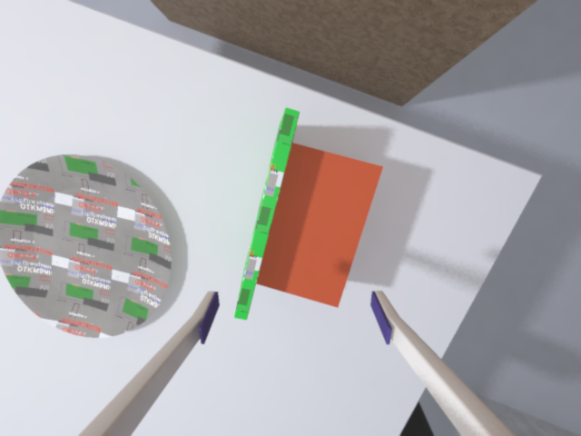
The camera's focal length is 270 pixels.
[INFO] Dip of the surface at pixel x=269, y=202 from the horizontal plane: 11°
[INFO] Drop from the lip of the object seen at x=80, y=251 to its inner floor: 11mm
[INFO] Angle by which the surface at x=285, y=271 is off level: 0°
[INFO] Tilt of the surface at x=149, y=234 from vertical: 71°
